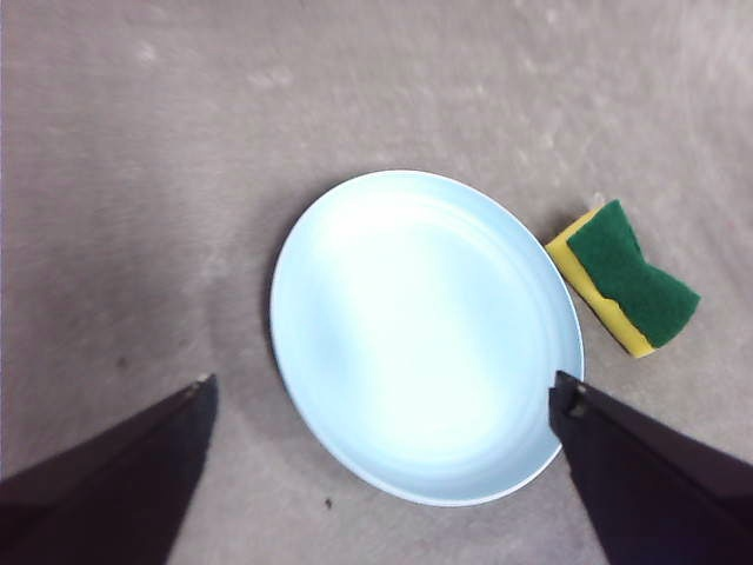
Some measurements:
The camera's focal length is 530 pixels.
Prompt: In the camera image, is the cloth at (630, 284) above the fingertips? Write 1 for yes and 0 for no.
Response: 1.

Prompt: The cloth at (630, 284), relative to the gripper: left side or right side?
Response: Right.

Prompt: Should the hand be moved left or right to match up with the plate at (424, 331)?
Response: Right.

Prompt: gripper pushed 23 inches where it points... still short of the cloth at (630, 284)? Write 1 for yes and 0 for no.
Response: 0

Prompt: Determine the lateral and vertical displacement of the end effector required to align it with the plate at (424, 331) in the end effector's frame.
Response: Right by 0.9 inches, then down by 2.8 inches.

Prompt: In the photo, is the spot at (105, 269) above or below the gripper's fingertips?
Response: Above.

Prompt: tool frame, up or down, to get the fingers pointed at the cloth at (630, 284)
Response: Down.

